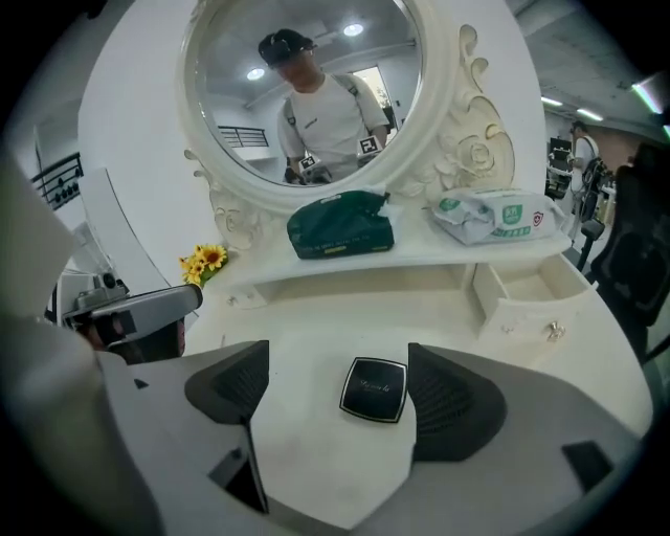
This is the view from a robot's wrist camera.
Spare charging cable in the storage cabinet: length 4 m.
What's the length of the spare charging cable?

The spare charging cable is 4 m long.

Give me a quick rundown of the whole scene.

A gripper is reaching over a white vanity table, with a small black square case between its dark fingers. Two soft packs sit on the shelf under an ornate mirror, which reflects someone in a cap and a white T-shirt. There are yellow flowers on the left and an office-like area with a black chair on the right.

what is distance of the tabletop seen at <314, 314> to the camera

About 0.281 m

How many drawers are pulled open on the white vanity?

One drawer is pulled open.

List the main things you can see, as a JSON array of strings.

["white vanity table", "ornate white-framed mirror", "person in a cap reflected in the mirror", "dark green soft pack", "white and green soft pack", "yellow flowers", "open drawer", "black square case", "gripper fingers", "black chair"]

